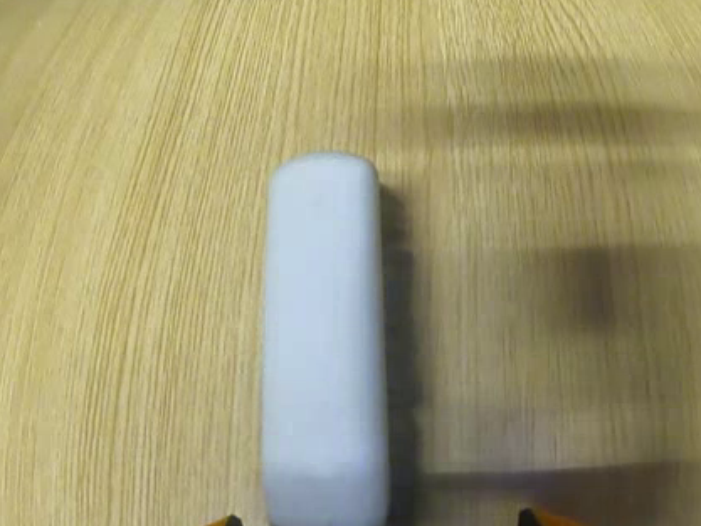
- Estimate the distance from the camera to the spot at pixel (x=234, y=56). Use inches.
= 10.8
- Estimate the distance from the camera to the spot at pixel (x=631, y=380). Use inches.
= 6.6
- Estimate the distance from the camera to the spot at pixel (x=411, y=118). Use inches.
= 9.1
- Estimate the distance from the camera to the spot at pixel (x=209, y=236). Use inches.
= 9.0
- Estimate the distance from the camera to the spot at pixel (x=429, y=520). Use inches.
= 6.4
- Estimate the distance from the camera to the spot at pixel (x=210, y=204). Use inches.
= 9.2
